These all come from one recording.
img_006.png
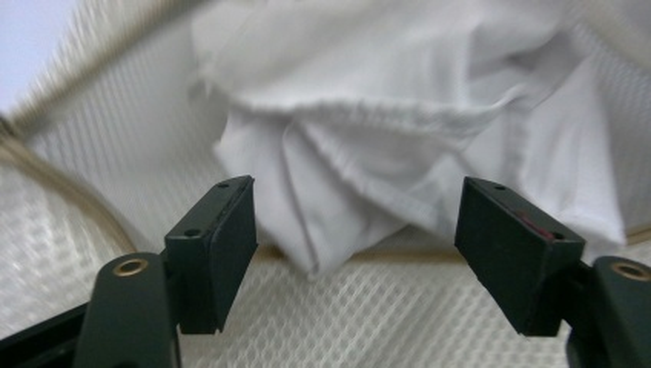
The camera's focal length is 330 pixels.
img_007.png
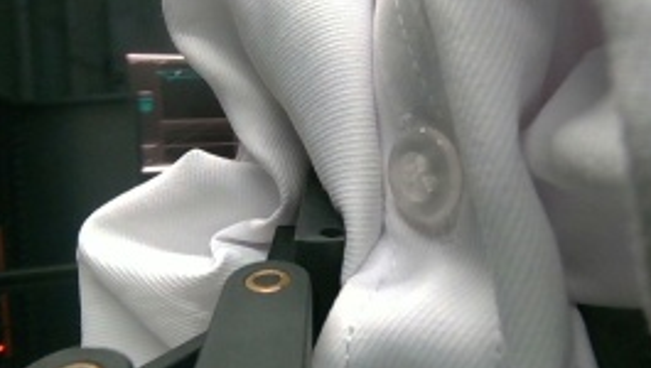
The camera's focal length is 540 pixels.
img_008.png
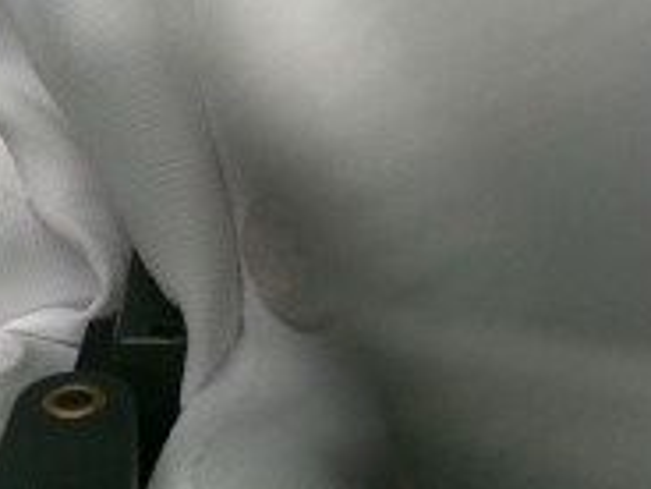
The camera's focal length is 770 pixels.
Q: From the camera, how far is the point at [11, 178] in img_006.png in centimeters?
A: ~13.1 centimeters
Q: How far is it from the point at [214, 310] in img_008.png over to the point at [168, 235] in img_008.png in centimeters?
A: ~1.0 centimeters
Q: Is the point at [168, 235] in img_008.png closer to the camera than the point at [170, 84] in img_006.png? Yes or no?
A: yes
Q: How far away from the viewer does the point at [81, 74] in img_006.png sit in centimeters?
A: ~16.7 centimeters
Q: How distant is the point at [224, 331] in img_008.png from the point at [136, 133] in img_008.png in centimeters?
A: ~2.4 centimeters
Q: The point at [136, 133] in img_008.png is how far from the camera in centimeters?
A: ~8.3 centimeters
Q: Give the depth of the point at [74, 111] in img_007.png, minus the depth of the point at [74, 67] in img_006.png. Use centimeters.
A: 147.7 centimeters
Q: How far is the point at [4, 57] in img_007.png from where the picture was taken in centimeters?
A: ~187.3 centimeters
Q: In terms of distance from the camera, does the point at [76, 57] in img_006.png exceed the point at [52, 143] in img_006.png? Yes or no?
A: yes
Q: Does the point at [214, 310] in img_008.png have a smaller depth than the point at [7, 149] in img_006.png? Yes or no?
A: yes
